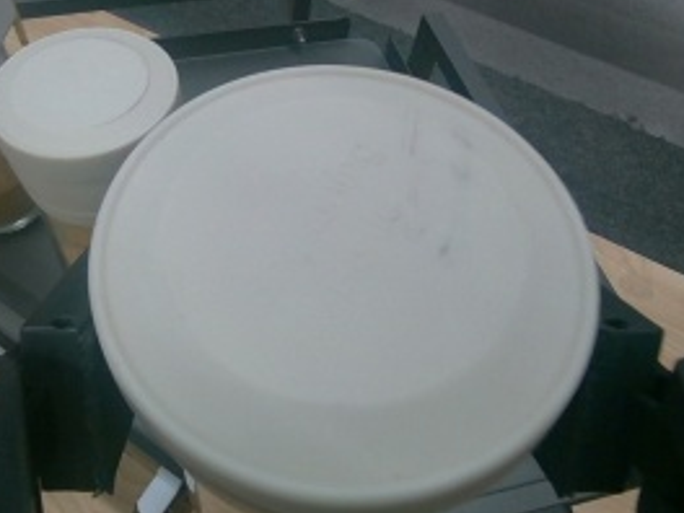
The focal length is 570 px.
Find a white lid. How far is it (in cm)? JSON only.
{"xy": [343, 270], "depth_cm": 7.0}
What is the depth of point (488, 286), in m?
0.069
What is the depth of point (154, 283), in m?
0.069
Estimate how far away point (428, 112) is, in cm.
8.4
